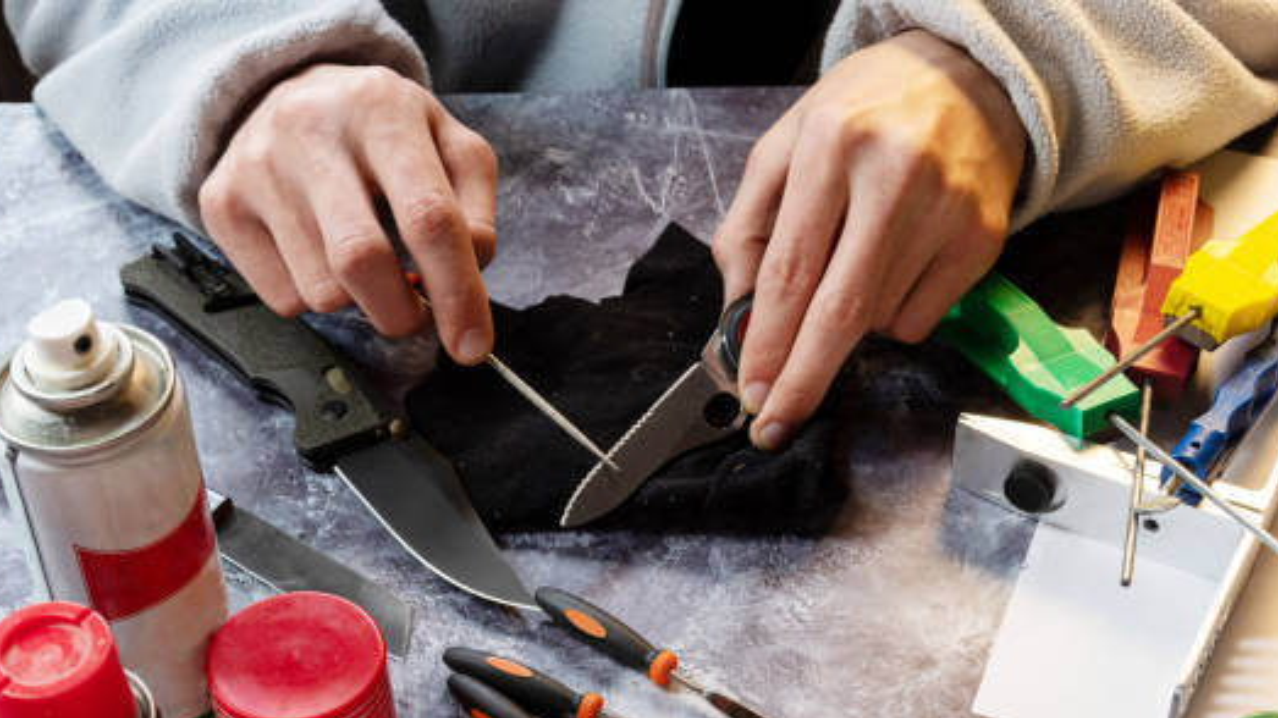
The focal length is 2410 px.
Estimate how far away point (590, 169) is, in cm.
105.5
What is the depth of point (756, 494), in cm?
88.0
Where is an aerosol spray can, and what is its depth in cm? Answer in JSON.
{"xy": [116, 496], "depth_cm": 71.9}
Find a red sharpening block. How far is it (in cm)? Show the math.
Position in the image: (1154, 277)
Endpoints: (1142, 384), (1171, 172)
Span in the image = sqrt((1171 - 1142)**2 + (384 - 172)**2) = 214 px
Physical span ~ 8.6 cm
Distance = focal length * physical span / span in the image = 2410 * 8.6 / 214 = 96.9 cm
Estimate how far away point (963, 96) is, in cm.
94.9
